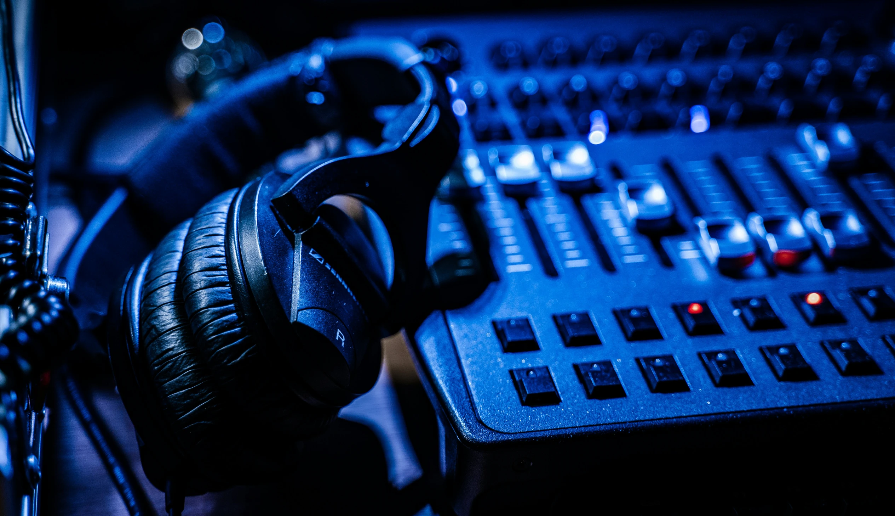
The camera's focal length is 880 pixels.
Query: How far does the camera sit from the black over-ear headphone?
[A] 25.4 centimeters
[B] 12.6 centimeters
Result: A
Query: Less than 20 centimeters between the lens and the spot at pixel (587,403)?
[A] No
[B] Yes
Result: A
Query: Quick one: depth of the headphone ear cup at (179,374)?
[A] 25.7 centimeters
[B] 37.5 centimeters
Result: A
